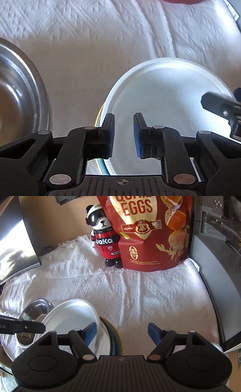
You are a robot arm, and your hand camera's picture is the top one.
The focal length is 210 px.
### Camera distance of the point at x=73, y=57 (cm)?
30.0

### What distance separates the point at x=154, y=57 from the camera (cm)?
34.7

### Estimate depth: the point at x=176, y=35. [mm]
386

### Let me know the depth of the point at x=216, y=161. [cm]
7.2

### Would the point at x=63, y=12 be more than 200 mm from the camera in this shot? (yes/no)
Yes.

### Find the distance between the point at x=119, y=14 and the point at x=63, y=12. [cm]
9.9

